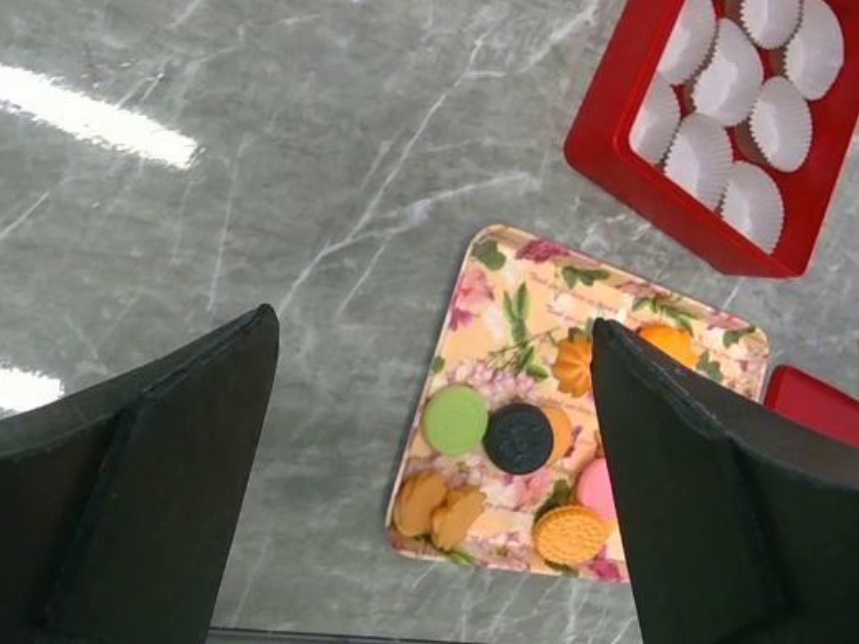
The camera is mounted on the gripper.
**Question:** Would the cookies at (514, 436) go between two walls 0.8in apart?
**Answer:** No.

**Question:** Tell me the distance between the cookies at (514, 436) and the red box at (626, 167).
**Answer:** 7in.

**Question:** Can you tell how far the cookies at (514, 436) is from the camera?
**Answer:** 16in.

**Question:** depth from camera for the red box at (626, 167)
**Answer:** 16in.

